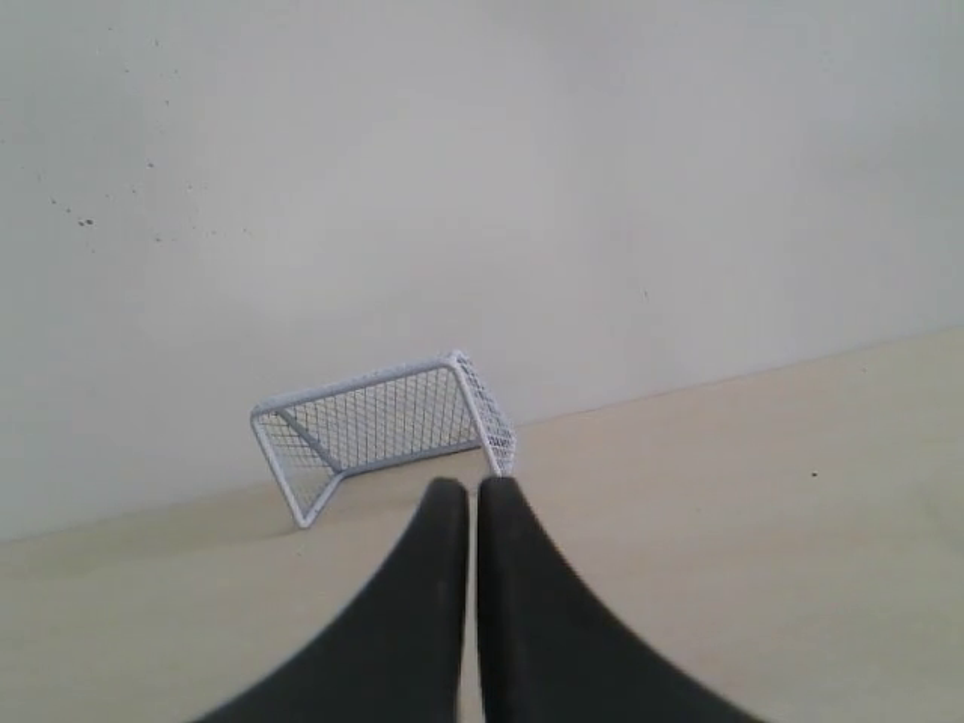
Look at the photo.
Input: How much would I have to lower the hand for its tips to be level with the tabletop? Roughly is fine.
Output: Around 0.25 m
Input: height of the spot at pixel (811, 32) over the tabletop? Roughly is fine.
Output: Around 0.27 m
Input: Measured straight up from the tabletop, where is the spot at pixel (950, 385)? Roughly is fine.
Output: Around 0.00 m
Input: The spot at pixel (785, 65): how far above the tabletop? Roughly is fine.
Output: Around 0.25 m
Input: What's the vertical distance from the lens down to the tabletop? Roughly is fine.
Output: Around 0.31 m
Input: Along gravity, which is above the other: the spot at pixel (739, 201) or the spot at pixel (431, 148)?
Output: The spot at pixel (431, 148)
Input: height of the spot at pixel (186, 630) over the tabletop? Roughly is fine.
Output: Around 0.00 m
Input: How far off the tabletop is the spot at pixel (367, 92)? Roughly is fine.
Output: Around 0.35 m
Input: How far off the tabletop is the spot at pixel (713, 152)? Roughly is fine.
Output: Around 0.21 m
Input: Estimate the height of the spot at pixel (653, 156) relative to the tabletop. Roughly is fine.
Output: Around 0.22 m
